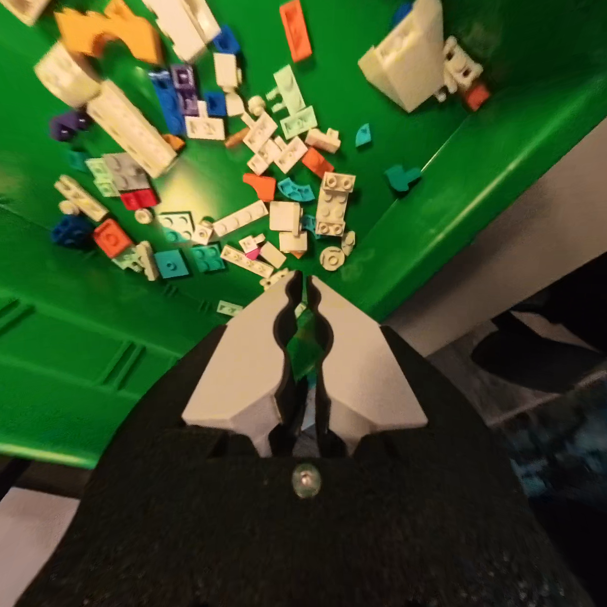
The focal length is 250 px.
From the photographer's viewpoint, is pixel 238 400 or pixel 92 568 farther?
pixel 238 400

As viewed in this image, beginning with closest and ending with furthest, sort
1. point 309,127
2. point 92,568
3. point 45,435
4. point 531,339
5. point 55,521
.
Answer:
point 92,568, point 45,435, point 309,127, point 531,339, point 55,521

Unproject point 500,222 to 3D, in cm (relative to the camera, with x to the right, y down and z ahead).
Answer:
(12.7, -5.2, 16.4)

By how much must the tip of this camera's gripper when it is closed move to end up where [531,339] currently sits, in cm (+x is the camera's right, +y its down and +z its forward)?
(34.5, 6.9, 23.2)

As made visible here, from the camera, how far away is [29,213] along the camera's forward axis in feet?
0.447

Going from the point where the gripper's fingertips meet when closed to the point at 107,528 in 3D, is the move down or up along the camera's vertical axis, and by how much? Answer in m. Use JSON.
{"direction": "down", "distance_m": 0.056}

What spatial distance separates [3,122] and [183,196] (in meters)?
0.078

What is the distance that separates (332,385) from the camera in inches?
2.88

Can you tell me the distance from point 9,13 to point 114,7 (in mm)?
41

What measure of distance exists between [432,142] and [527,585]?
6.38 inches

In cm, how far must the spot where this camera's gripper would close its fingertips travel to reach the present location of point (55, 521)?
263.0

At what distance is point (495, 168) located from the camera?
0.104 meters

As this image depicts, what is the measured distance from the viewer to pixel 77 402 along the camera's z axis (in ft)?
0.330

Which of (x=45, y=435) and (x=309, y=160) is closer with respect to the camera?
(x=45, y=435)

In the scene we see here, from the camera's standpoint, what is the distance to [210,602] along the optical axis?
0.120 feet

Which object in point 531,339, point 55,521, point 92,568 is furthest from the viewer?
point 55,521

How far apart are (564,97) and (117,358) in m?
0.208

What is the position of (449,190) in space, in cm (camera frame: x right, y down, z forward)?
(6.8, -5.2, 11.8)

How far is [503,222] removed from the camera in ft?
0.539

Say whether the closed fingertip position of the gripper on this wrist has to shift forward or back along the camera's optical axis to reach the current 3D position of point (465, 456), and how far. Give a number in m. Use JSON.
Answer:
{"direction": "back", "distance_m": 0.095}

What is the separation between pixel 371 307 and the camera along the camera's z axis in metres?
0.132

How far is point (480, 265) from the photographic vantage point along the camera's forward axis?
18.2 centimetres

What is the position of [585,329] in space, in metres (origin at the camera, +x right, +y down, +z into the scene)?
(0.383, 0.035, 0.345)

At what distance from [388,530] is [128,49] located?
0.582 ft

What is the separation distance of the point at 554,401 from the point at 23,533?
11.930 feet

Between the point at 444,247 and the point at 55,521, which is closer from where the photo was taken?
the point at 444,247

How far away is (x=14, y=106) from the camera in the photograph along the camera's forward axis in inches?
4.39
